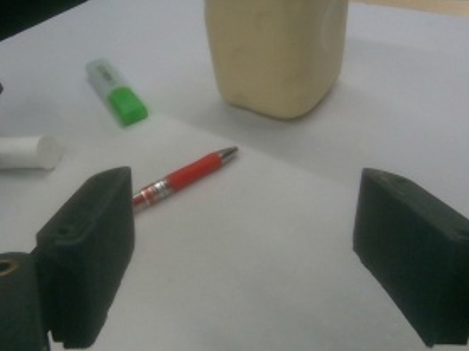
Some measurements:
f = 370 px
If this photo were flipped top-to-bottom, on which side of centre would the pen at (155, 192) be: left or right? Left.
If a crop mistakenly cut the green cap at (126, 103) out of the photo, which half was removed, right or left? Left.
